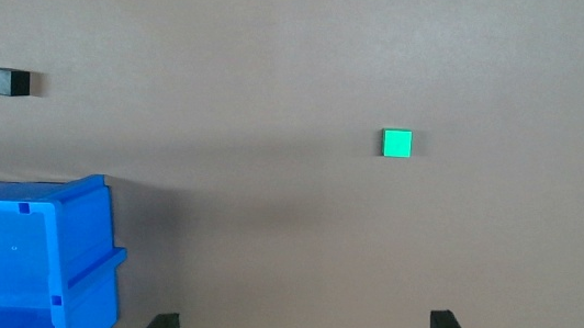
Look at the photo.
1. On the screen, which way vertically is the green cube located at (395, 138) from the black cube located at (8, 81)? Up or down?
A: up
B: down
B
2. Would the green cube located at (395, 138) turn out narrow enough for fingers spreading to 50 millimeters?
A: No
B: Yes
B
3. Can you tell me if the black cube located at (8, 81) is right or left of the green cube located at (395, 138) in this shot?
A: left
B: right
A
